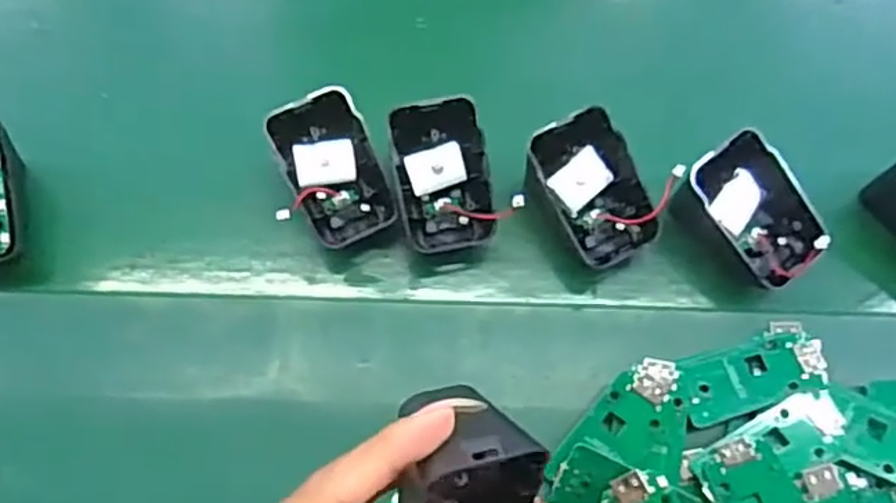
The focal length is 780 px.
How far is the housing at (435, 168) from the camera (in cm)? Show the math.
Endpoints: (431, 101), (455, 258)
Actual size ~ 7.6 cm
Size in pixels = sqrt((455 - 431)**2 + (258 - 101)**2) = 159 px
Depth = focal length * actual size / size in pixels = 780 * 7.6 / 159 = 37.3 cm
